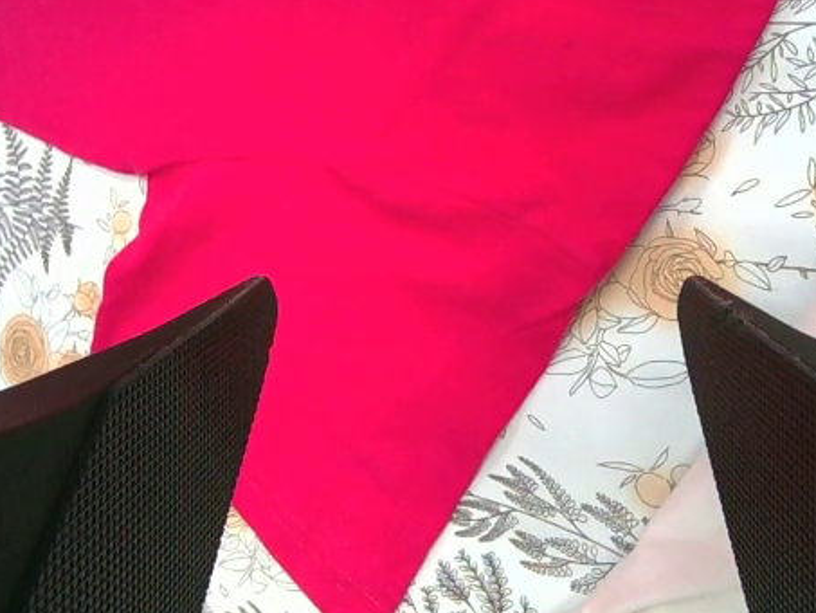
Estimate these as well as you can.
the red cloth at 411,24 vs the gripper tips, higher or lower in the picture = higher
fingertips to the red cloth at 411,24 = 141 millimeters
